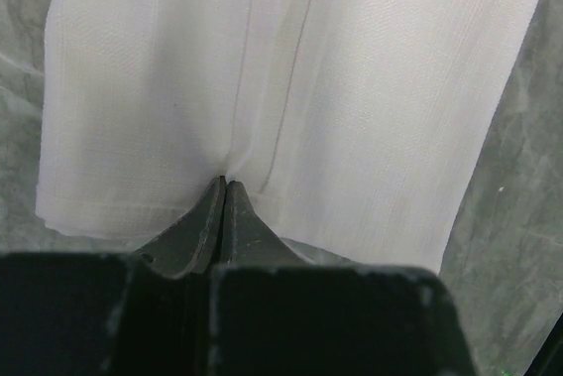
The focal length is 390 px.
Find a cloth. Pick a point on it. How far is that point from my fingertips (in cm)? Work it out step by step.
Where the fingertips would meet: at (229, 190), depth ≈ 14.9 cm
Cloth: at (317, 55), depth ≈ 14.4 cm
Ahead = object depth - fingertip depth = 14.4 - 14.9 = -0.5 cm
Right of the fingertips ≈ 3.3 cm
Down from the fingertips ≈ -5.1 cm
Distance = sqrt(ahead^2 + right^2 + down^2) = sqrt((-0.5)^2 + 3.3^2 + (-5.1)^2) = 6.1 cm
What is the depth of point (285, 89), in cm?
14.7
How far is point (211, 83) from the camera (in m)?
0.138
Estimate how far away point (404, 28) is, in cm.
14.8
